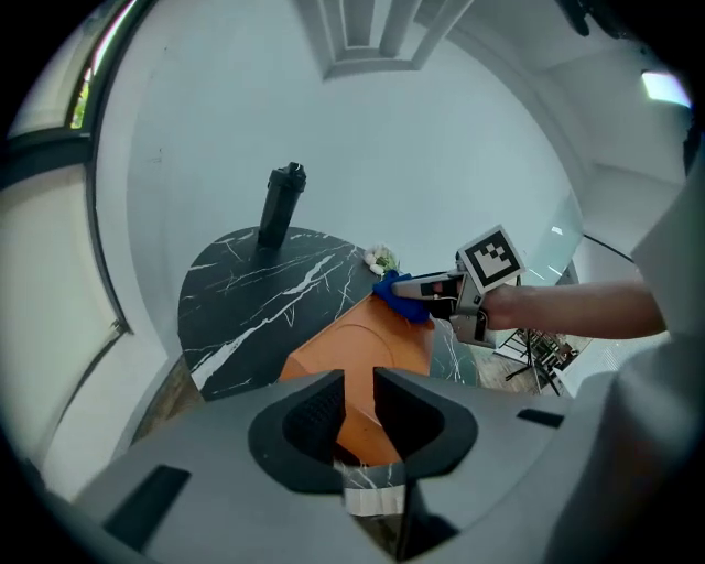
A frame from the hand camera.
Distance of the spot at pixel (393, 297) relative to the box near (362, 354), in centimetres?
12.8
